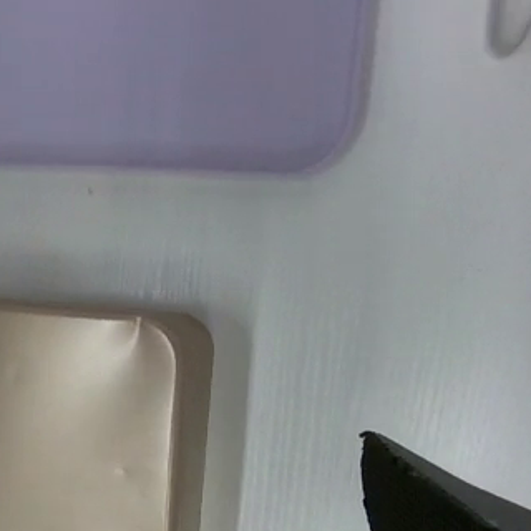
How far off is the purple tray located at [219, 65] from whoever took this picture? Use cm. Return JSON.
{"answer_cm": 34.9}
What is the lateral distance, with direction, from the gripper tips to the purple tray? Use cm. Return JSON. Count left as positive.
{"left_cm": -2.6}
